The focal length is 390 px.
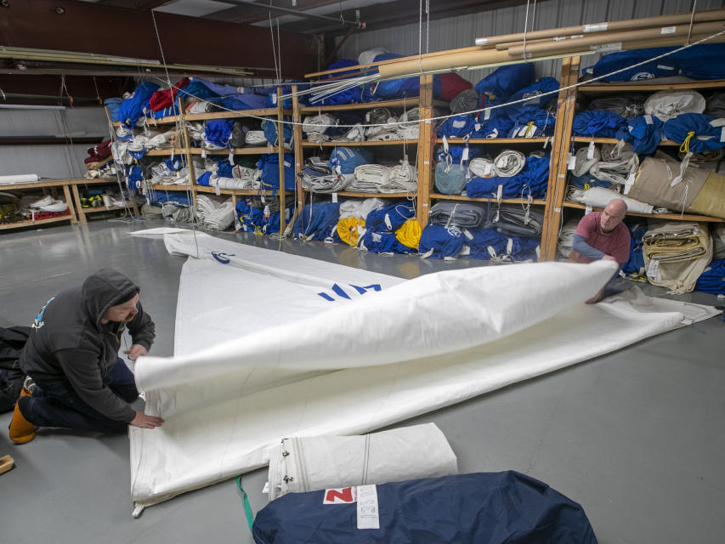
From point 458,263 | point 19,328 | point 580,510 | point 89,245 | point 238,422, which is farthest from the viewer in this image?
point 89,245

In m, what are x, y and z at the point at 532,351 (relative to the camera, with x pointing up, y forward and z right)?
(-0.44, 2.19, 0.95)

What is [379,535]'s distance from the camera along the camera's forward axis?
112 cm

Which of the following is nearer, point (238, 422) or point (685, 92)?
point (238, 422)

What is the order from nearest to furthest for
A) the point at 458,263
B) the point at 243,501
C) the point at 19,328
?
1. the point at 243,501
2. the point at 19,328
3. the point at 458,263

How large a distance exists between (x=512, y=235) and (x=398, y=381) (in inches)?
110

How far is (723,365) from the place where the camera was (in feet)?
7.15

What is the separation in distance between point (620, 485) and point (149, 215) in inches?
328

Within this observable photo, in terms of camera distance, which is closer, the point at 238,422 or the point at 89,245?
the point at 238,422

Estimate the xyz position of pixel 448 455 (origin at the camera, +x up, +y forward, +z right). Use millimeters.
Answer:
(-674, 1445, 317)

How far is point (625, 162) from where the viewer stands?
3.41 meters

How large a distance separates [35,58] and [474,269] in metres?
3.75

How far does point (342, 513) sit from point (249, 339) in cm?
73

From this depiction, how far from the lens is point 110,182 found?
7.82 metres

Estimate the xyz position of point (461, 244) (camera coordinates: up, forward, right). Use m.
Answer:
(0.31, 4.32, 1.10)

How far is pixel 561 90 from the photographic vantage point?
3410 mm

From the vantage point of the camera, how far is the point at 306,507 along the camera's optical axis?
4.01 feet

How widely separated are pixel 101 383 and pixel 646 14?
5015 millimetres

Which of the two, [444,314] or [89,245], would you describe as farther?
[89,245]

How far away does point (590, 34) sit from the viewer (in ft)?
9.30

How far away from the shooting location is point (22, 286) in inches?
148

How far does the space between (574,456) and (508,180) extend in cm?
297

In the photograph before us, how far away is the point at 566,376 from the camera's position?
2.10 metres
